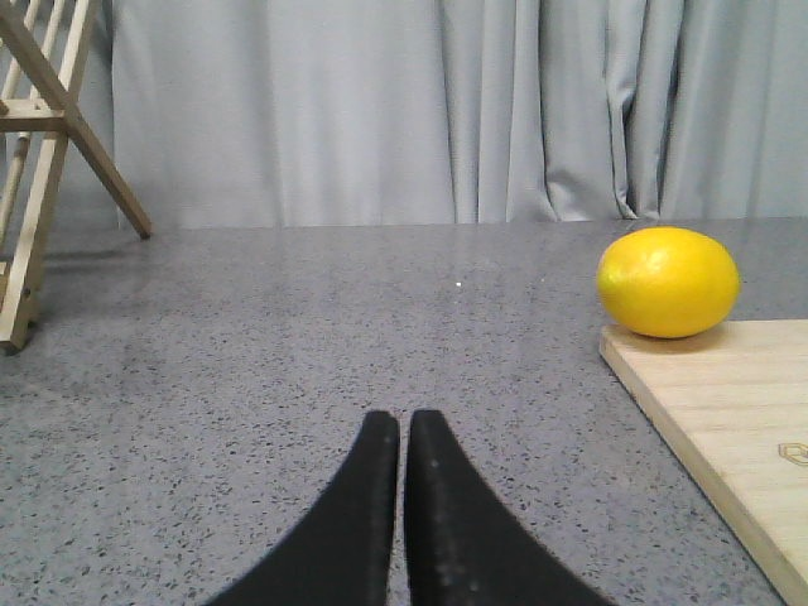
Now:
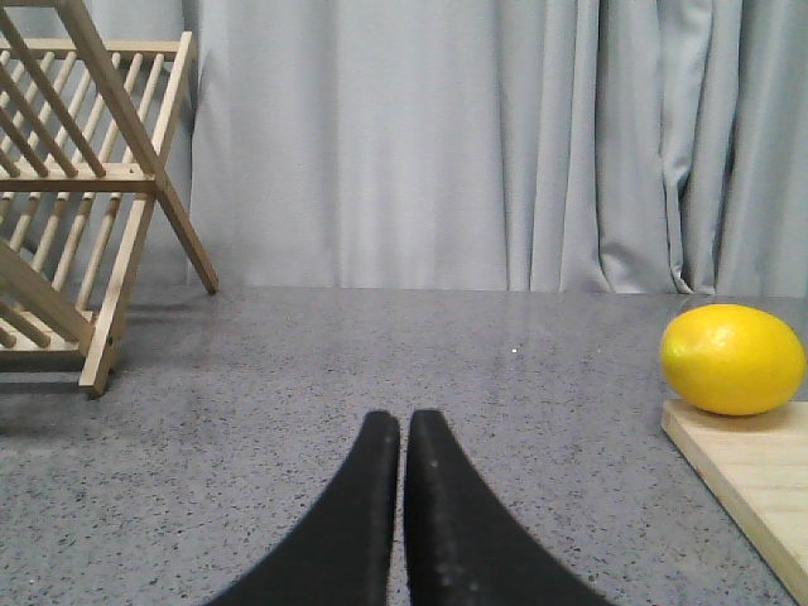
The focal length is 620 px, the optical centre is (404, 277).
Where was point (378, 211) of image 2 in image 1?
[317, 145]
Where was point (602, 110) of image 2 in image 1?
[546, 30]
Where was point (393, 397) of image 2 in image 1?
[333, 337]
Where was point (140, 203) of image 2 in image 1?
[51, 143]
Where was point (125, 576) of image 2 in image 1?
[40, 538]
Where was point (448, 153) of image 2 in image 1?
[388, 80]
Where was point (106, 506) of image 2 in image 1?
[22, 466]
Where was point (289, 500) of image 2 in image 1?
[219, 448]
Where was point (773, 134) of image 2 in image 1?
[717, 52]
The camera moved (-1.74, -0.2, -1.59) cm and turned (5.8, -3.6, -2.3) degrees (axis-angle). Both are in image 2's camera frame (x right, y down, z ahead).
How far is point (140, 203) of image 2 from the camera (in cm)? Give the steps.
Same point in image 1: (51, 143)
Lens distortion: small
Without the rotation = (51, 143) rotated by (-5.8, 3.6, 2.3) degrees = (110, 198)
Parallax in x = 110 - 140 = -30 px
Pixels from centre = 110 - 404 = -294 px
Depth = (focal length × move right - pixels from centre × move ahead) / parallax = (620 × (-1.74) - (-294) × (-1.59)) / (-30) = (-1078.8 - 467.46) / (-30) = -1546.26 / (-30) = 51.5 cm
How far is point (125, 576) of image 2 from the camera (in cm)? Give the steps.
Same point in image 1: (40, 538)
Lens distortion: small
Without the rotation = (40, 538) rotated by (-5.8, 3.6, 2.3) degrees = (64, 590)
Parallax in x = 64 - 125 = -61 px
Pixels from centre = 64 - 404 = -340 px
Depth = (focal length × move right - pixels from centre × move ahead) / parallax = (620 × (-1.74) - (-340) × (-1.59)) / (-61) = (-1078.8 - 540.6) / (-61) = -1619.4 / (-61) = 26.5 cm
